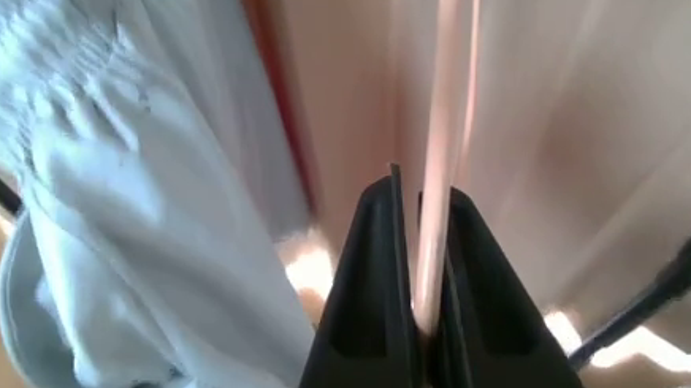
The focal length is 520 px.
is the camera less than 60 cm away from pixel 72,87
Yes.
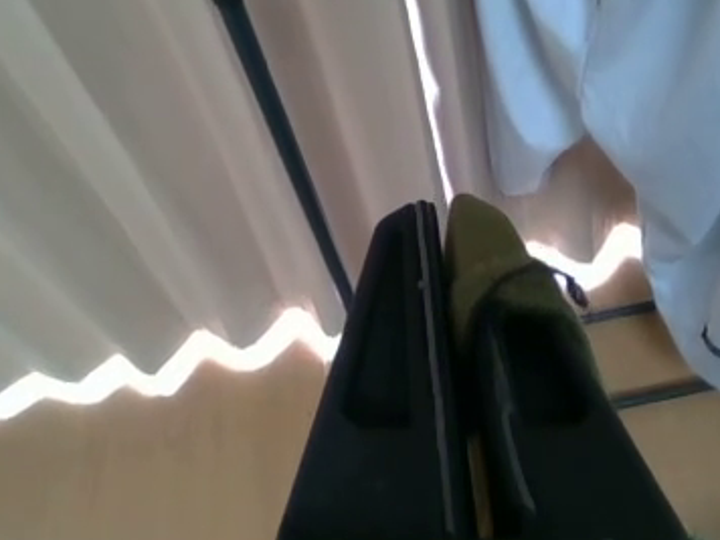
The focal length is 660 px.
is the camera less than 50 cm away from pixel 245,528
No.
